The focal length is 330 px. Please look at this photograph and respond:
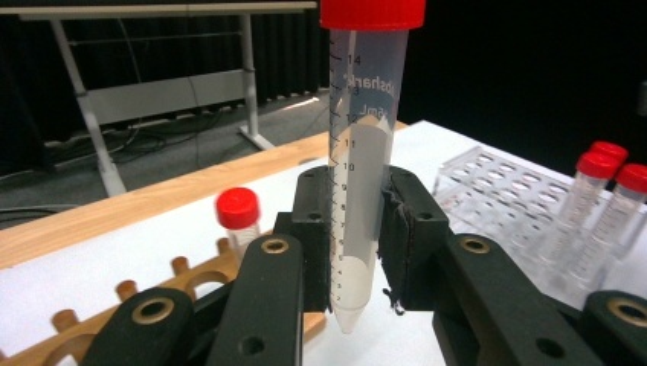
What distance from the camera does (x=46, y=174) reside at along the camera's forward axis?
1.519 m

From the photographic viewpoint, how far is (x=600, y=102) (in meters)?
0.758

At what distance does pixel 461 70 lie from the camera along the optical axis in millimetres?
1085

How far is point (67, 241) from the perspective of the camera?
34.2cm

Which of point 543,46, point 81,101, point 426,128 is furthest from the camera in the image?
point 81,101

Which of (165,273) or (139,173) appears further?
(139,173)

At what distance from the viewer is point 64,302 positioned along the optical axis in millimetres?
260

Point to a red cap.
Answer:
(373, 14)

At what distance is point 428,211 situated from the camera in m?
0.070

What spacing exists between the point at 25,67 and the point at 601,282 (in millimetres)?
2170

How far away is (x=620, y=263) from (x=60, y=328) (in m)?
0.355

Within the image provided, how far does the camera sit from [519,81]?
0.916 metres

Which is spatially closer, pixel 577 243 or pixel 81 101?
pixel 577 243

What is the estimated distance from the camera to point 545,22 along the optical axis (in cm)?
82.3

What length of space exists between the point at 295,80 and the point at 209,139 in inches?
34.26

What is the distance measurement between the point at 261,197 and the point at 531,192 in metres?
0.279

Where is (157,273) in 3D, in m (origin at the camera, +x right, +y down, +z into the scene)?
(-0.145, 0.079, 0.288)

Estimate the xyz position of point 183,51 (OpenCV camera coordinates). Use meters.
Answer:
(-0.779, -0.740, 1.838)
